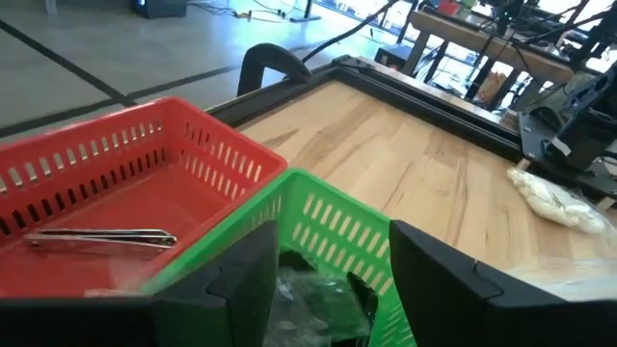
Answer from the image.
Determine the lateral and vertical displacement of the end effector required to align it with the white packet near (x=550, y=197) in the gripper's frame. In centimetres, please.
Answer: right 25.7 cm and down 8.4 cm
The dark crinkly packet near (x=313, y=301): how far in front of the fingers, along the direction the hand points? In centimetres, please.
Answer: 3.6 cm
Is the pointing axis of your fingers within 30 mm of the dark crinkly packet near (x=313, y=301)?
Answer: no
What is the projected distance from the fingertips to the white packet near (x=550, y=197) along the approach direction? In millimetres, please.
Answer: 220 mm
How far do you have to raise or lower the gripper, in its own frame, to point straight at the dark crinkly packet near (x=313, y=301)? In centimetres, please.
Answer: down 6.3 cm
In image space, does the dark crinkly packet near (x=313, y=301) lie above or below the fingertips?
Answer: below
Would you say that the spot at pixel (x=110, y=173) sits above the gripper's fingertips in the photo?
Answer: yes
